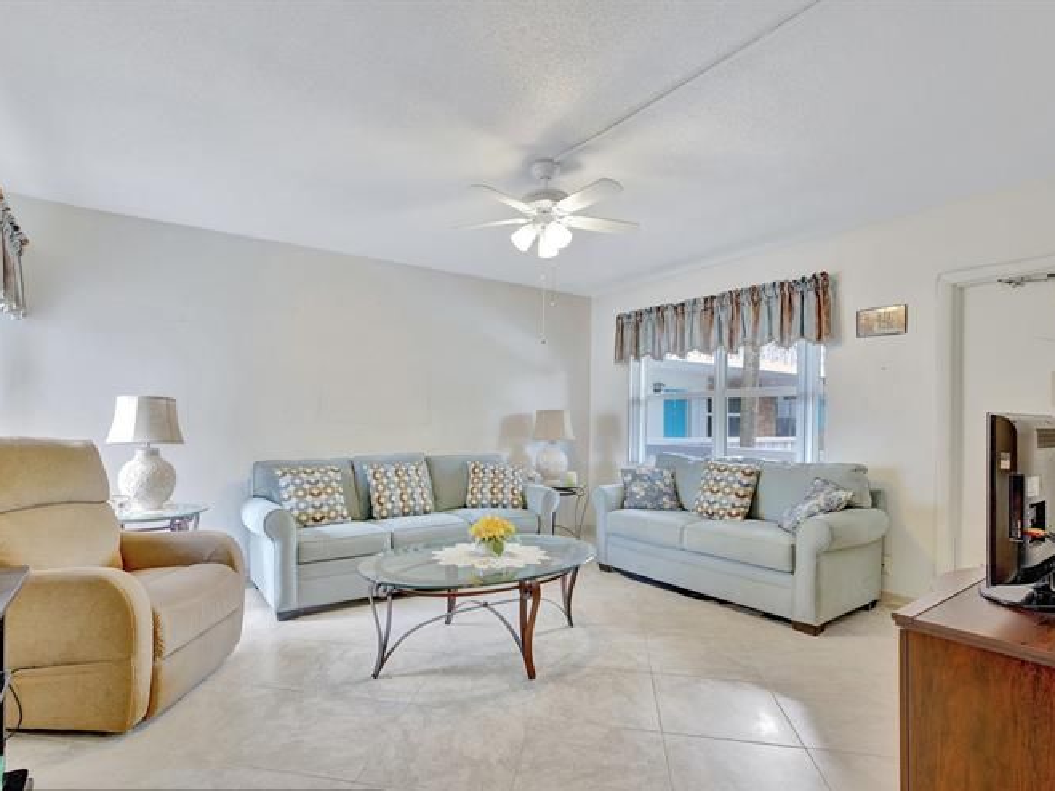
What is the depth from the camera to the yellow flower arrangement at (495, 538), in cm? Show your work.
Edge pixels: (471, 525), (505, 547)
Physical span parallel to the image plane ~ 20.0 cm
Apparent span = sqrt((505 - 471)**2 + (547 - 525)**2) = 40 px
Focal length ~ 560 px
Distance from the camera = focal length * physical span / apparent span = 560 * 20.0 / 40 = 280.0 cm
